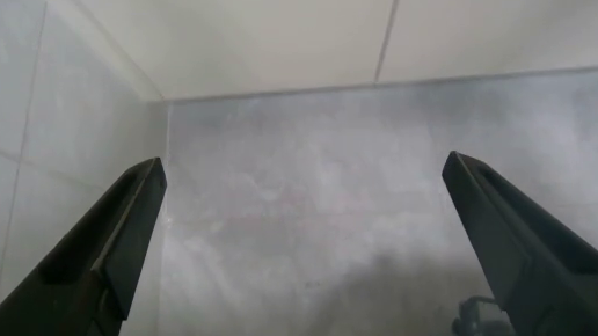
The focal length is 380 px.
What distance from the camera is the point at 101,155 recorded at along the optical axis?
55.0 centimetres

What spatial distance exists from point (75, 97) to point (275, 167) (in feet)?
1.249

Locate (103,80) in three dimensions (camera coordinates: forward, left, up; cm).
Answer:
(55.7, 29.7, 13.3)

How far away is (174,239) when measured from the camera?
715 mm

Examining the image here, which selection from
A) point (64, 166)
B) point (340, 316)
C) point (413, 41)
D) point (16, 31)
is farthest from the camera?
point (340, 316)

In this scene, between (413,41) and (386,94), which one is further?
(386,94)

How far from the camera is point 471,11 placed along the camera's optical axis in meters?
0.510

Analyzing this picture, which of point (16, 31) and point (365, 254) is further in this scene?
point (365, 254)

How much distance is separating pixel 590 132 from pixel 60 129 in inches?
37.59

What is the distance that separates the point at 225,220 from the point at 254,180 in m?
0.099

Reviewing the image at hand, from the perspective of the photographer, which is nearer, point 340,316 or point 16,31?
point 16,31

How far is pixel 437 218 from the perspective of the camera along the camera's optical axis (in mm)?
728

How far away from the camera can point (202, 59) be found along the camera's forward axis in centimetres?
56.1

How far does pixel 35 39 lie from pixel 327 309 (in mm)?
611

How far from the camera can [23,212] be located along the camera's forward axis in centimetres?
40.0

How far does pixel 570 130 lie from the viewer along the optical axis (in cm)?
79.2

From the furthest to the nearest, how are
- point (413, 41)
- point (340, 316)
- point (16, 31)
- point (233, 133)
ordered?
point (233, 133), point (340, 316), point (413, 41), point (16, 31)

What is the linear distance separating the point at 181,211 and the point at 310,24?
432 millimetres

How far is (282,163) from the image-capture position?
0.764m

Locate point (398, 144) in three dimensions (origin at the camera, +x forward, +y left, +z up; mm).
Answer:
(776, -199, 48)

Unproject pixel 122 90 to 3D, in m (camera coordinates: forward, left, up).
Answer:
(0.607, 0.292, 0.127)

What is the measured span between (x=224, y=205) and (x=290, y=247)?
0.154 m

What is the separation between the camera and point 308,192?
29.38 inches
